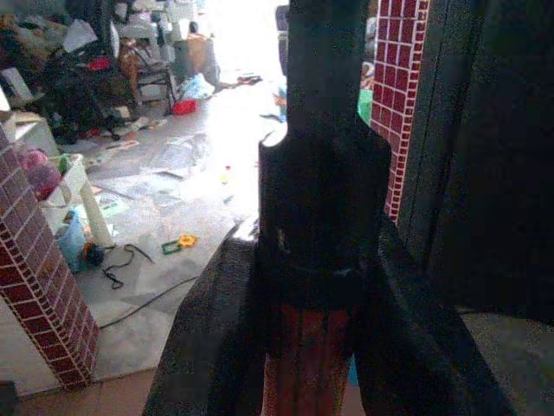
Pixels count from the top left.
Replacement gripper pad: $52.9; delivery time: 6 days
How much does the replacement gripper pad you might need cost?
$52.9
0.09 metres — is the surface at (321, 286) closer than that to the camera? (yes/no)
Yes.
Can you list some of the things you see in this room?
I can see red-tiled pillars, a dark cable on the floor, scattered papers, a small yellow and green object, and piles of clutter at the back.
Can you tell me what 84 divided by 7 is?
It's 12
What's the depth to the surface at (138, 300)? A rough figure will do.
Approximately 1.19 metres.
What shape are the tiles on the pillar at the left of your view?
They are small rectangles, close to square.
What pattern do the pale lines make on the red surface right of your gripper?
A grid of tile joints
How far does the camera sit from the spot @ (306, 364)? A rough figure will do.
It's roughly 0.07 metres from the lens.
